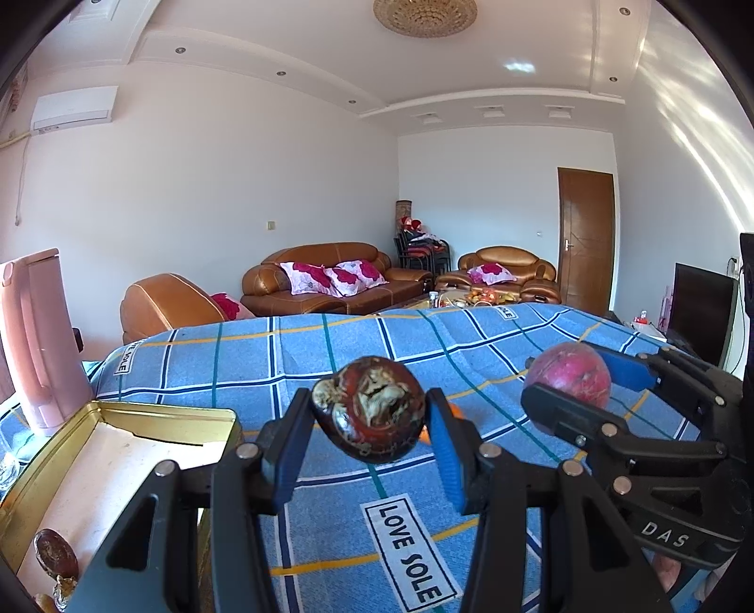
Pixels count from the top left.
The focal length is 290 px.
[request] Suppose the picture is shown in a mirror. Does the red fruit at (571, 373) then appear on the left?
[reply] Yes
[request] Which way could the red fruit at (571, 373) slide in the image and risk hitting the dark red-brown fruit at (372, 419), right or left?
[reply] Left
